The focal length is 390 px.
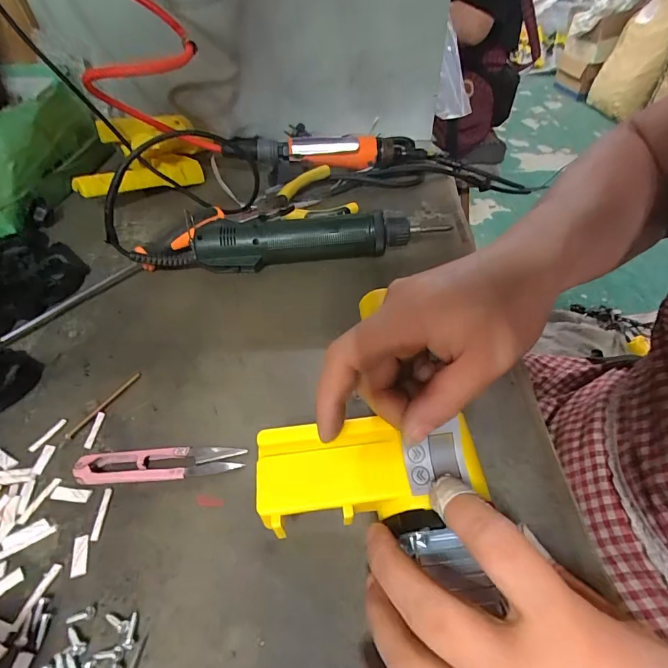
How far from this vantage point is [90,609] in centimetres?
19.9

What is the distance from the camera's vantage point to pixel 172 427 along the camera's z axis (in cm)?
27.3

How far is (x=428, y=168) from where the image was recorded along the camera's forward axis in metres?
0.516

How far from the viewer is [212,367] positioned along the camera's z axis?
31.0 cm

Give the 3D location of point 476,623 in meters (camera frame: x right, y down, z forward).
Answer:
(0.049, 0.100, 0.135)

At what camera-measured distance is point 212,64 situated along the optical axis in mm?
571

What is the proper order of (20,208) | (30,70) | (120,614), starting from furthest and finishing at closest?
(30,70) > (20,208) > (120,614)

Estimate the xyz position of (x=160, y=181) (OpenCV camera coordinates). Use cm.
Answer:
(-22.0, -19.4, 49.6)

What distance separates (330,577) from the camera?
206 mm

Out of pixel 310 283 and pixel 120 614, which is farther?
pixel 310 283

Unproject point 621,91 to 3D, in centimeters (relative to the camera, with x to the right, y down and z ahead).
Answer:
(155.3, -130.9, 211.3)

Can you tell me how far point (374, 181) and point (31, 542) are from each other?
478 mm

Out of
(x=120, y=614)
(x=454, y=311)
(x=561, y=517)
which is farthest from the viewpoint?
(x=561, y=517)

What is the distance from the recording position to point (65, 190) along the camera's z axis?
0.501 metres

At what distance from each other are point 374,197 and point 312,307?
0.662 feet

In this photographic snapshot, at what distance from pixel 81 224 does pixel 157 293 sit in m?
0.219

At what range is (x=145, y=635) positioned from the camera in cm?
19.3

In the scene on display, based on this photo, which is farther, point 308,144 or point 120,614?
point 308,144

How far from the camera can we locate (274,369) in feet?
0.996

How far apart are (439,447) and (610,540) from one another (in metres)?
0.169

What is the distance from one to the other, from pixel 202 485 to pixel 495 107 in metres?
1.164

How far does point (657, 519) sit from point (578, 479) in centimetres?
6.6
